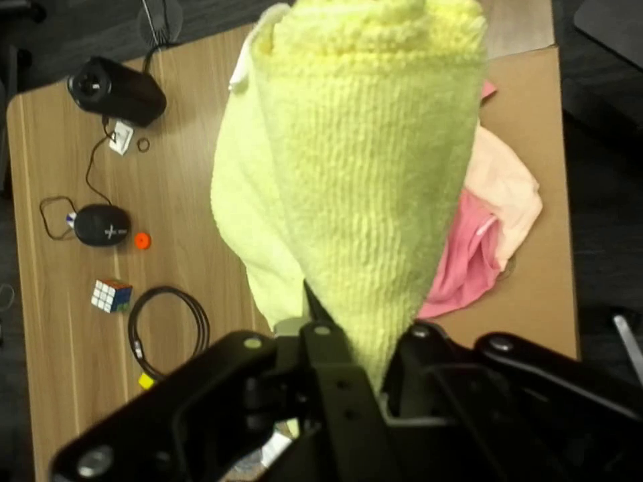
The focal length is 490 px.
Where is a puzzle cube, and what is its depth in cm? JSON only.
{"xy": [111, 296], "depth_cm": 108.3}
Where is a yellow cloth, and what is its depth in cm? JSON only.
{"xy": [366, 168], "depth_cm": 11.9}
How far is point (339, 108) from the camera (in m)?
0.114
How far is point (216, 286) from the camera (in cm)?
102.9
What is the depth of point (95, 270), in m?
1.179
